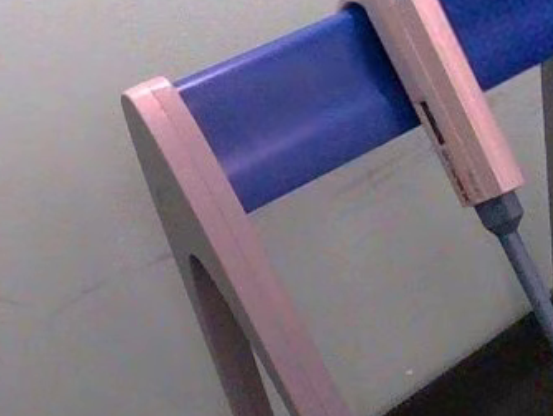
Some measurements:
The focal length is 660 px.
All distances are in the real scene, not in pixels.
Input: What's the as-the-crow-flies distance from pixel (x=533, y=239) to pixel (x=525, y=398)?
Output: 19.3cm.
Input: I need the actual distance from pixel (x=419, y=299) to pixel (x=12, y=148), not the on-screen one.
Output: 28.6cm.
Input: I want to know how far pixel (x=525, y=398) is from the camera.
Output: 31.4cm.
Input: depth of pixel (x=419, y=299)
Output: 46.2cm.
